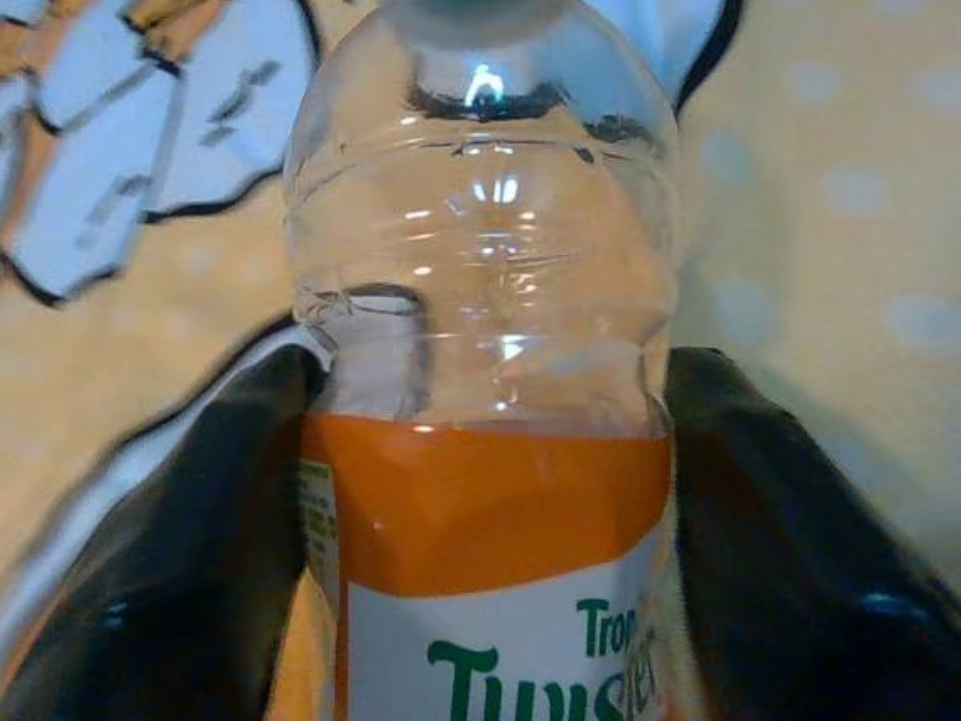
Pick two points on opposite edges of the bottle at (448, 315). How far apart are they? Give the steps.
Physical size ≈ 5.2 cm
Endpoints: (294, 315), (671, 315)
Size in pixels = 671 − 294 = 377 px
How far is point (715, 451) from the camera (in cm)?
7.4
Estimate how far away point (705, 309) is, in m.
0.130
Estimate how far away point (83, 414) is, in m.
0.200
